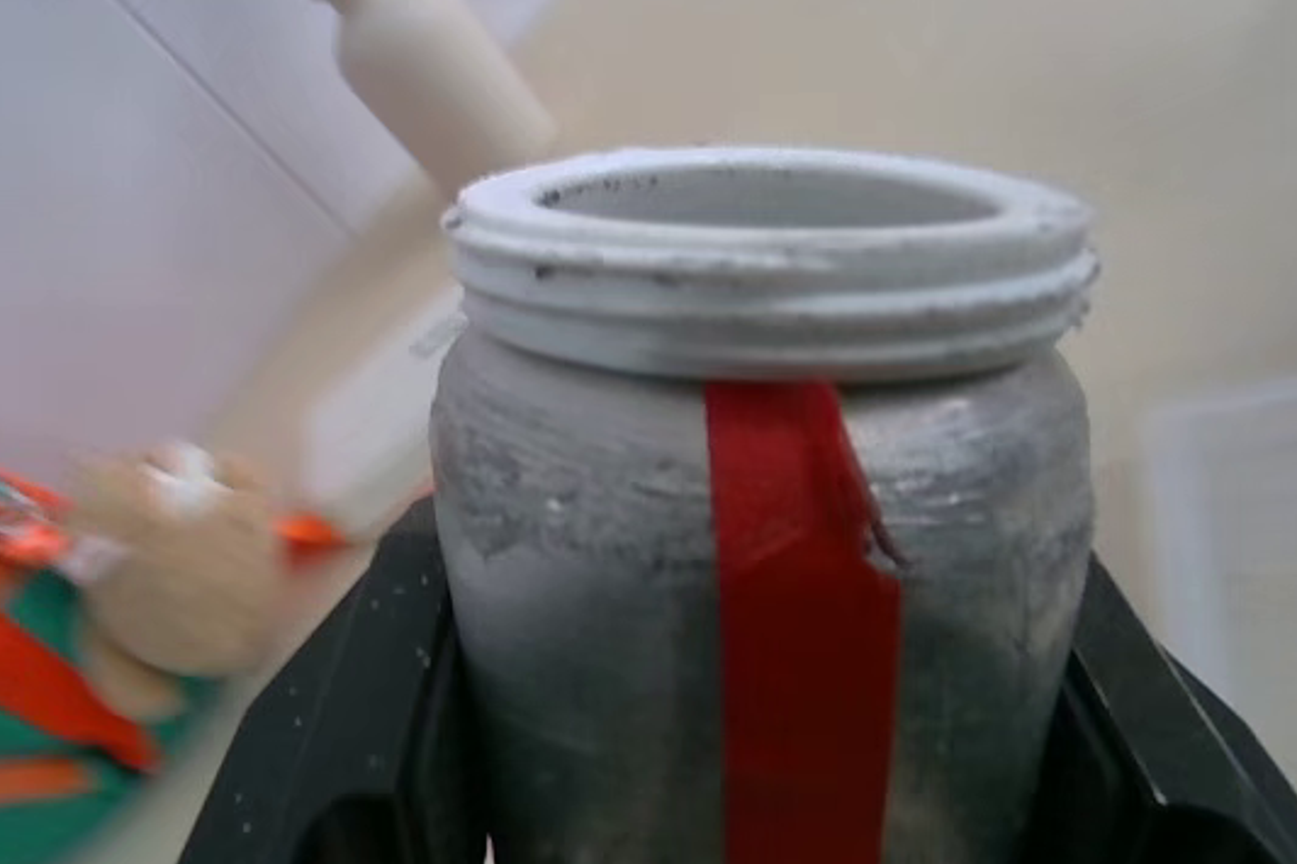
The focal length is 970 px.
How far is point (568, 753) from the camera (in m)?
0.06
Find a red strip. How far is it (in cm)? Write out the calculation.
Location: (806, 612)
Edge pixels: (723, 707), (893, 702)
Span in pixels = √((893 − 723)² + (707 − 702)²) = 170 px
Actual span ≈ 1.0 cm
Depth = focal length × actual span ÷ span in pixels = 970 × 1.0 ÷ 170 = 5.7 cm
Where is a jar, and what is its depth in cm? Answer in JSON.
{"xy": [633, 278], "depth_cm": 5.4}
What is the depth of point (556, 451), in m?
0.06
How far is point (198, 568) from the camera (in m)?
0.33
